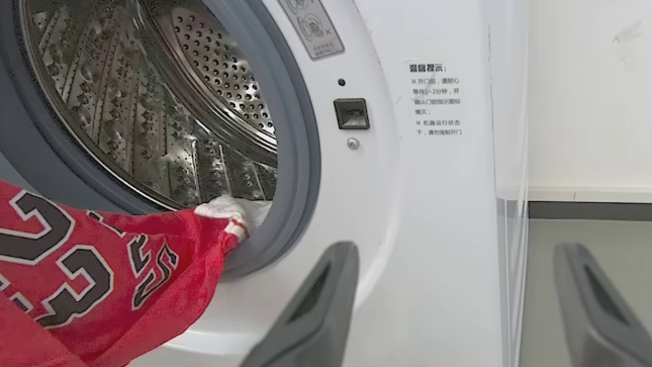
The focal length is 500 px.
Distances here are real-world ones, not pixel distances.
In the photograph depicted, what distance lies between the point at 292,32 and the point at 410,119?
96 millimetres

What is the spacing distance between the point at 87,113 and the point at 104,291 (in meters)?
0.426

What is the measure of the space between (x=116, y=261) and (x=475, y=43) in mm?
283

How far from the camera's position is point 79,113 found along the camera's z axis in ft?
2.393

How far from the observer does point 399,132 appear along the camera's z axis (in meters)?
0.328

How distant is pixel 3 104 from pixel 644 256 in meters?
0.943

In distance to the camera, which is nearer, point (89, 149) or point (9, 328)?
point (9, 328)

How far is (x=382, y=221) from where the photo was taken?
1.287 ft

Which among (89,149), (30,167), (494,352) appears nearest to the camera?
(494,352)

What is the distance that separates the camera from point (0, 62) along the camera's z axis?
0.533 meters

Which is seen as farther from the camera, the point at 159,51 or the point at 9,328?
the point at 159,51

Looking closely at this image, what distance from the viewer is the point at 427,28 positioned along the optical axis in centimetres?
28.8

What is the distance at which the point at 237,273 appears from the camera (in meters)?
0.492

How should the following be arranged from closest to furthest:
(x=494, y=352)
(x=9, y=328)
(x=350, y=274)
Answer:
(x=350, y=274) → (x=9, y=328) → (x=494, y=352)

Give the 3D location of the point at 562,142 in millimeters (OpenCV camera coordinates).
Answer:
(446, -85, 889)

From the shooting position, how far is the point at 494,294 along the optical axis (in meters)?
0.373

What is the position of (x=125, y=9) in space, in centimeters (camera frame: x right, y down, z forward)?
(-27.3, -24.3, 80.4)

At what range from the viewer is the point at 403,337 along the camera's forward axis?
434 mm

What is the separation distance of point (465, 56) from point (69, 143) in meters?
0.469

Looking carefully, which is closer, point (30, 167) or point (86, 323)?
point (86, 323)

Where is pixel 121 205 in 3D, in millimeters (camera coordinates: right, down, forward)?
(-214, 26, 600)

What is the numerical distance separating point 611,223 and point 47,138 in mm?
930

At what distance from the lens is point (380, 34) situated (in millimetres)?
301
